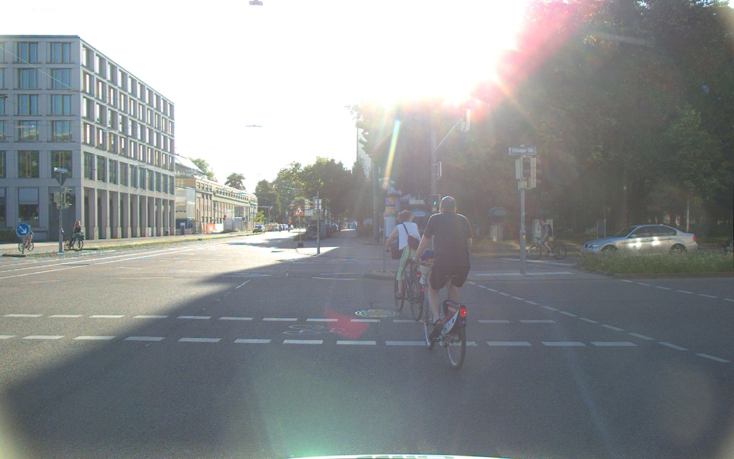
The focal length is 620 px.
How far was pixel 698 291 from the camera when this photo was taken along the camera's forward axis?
13.2 metres

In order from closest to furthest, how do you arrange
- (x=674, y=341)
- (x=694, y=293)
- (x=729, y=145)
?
(x=674, y=341) → (x=694, y=293) → (x=729, y=145)

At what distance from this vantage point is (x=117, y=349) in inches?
295

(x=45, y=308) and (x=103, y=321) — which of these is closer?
(x=103, y=321)

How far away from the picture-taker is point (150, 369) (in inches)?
258

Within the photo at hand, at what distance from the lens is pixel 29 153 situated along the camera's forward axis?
238 feet

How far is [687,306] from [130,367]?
9.57 m

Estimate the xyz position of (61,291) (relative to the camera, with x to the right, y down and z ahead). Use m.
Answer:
(-6.69, 1.35, 13.25)

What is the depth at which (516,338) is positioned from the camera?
8.48 metres

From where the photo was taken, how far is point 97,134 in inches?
3037

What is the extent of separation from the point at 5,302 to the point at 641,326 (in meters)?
11.3

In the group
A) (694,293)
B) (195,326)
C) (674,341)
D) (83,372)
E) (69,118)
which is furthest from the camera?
(69,118)

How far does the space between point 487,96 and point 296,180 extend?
3596 centimetres

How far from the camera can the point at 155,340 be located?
8060 millimetres

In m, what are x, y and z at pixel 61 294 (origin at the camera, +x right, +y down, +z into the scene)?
(-6.59, 1.38, 13.07)

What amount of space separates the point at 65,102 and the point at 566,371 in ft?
257

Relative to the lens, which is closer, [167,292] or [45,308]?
[45,308]

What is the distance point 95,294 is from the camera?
1292 cm

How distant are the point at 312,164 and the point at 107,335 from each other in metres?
63.8

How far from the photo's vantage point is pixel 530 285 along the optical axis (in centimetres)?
1473

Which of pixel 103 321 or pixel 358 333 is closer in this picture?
pixel 358 333

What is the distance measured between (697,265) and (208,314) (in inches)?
513

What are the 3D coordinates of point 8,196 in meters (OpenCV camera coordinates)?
(-42.77, -3.25, 72.43)
